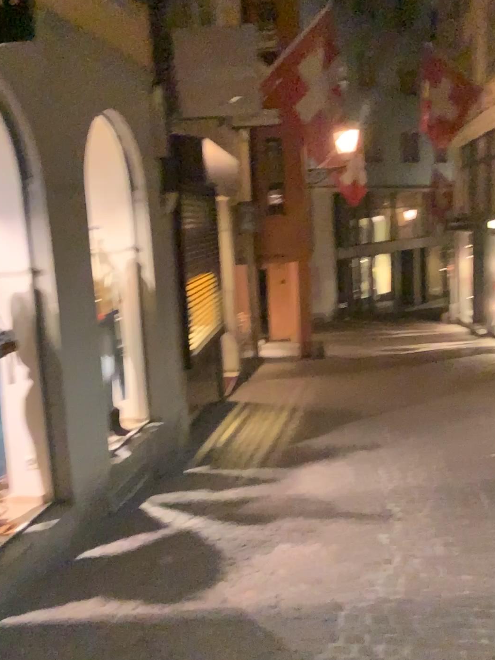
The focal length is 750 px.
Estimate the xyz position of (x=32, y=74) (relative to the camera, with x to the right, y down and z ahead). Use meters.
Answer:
(-1.27, -1.51, 4.52)

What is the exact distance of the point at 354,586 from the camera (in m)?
3.95

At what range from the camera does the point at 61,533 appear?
4648 millimetres

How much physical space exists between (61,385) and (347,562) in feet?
6.73

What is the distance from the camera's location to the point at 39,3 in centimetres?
475

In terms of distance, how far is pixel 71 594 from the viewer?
13.0 feet

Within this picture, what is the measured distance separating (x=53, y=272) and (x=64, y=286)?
0.12 metres

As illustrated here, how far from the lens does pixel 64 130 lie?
189 inches

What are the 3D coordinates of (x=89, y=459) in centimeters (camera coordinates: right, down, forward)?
(-104, 85, 497)

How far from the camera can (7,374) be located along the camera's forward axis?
175 inches

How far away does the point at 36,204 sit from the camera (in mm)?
4556

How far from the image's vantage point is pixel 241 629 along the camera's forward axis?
3.52 meters

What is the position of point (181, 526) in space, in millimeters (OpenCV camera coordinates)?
(-435, 1293, 4951)

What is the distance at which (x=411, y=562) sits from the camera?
14.0 ft
